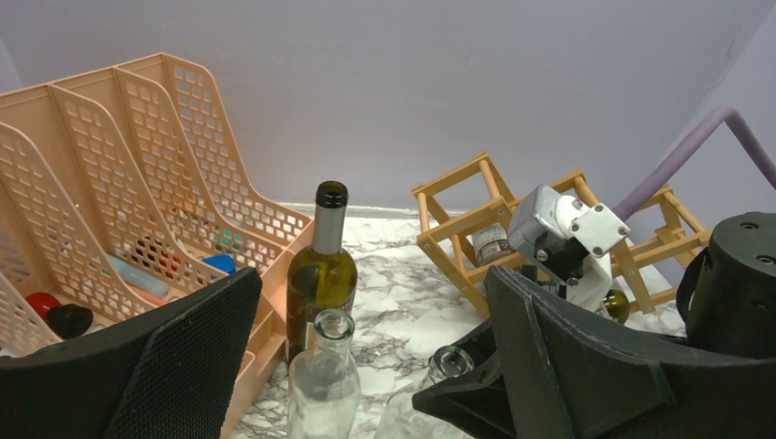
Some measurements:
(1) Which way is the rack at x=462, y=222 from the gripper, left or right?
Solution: right
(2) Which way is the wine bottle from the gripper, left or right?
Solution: left
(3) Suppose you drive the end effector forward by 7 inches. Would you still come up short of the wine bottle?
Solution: No
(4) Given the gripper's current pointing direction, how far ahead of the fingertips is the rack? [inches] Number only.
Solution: 9.7
